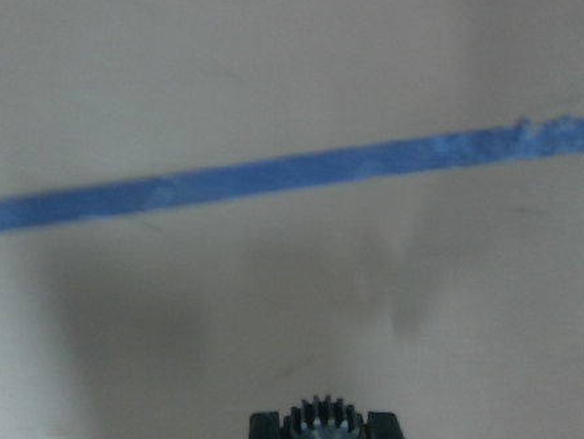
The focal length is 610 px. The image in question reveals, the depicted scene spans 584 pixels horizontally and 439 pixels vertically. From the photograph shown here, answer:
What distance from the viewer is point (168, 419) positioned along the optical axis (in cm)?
23.4

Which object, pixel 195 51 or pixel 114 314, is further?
pixel 114 314

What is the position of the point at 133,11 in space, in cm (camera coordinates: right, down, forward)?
(-5.2, -6.8, 19.9)

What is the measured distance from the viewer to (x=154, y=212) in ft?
0.701

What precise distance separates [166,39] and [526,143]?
126 mm

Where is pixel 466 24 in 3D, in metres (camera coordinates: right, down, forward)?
(0.057, -0.063, 0.202)

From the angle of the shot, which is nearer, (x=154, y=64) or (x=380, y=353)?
(x=154, y=64)

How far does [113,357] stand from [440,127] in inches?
5.66

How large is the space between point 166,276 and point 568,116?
14.9 centimetres

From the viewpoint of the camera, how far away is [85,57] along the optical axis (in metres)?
0.202

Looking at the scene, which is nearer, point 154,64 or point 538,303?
point 154,64

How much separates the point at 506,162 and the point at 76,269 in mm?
155

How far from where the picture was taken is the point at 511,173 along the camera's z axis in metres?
0.212

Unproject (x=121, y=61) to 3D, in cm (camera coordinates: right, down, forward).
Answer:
(-5.7, -5.2, 20.2)

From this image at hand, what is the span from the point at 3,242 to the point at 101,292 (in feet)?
0.126

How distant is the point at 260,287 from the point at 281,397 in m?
0.045

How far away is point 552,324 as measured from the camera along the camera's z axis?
225 mm

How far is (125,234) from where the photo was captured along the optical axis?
215 millimetres

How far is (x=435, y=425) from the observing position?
0.235m

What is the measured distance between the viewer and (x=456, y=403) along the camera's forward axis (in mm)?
233

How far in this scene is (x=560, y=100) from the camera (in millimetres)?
208
